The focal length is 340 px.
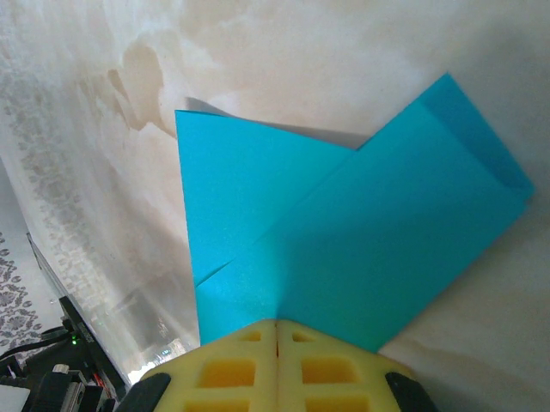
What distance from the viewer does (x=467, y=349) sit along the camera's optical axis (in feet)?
0.18

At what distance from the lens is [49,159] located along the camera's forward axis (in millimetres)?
247

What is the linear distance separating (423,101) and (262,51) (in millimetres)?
34

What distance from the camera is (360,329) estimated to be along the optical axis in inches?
2.81

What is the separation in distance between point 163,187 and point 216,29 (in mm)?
62

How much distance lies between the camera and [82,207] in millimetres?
223

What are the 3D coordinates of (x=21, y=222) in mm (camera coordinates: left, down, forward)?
(457, 24, 602)

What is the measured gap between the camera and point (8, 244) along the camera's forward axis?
0.60 meters

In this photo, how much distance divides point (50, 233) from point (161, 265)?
302mm

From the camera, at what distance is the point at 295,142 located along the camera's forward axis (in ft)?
0.22

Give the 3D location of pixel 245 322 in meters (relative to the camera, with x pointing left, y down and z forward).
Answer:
(0.009, 0.034, 0.102)

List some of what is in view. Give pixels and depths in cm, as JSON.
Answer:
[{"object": "paper", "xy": [344, 240], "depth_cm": 6.7}]

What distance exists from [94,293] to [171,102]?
263mm

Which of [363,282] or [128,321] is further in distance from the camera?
[128,321]

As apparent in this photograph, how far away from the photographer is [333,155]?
62 millimetres

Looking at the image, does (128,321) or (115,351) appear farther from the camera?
(115,351)

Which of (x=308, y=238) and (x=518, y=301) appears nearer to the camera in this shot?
(x=518, y=301)

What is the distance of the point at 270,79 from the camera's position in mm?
67
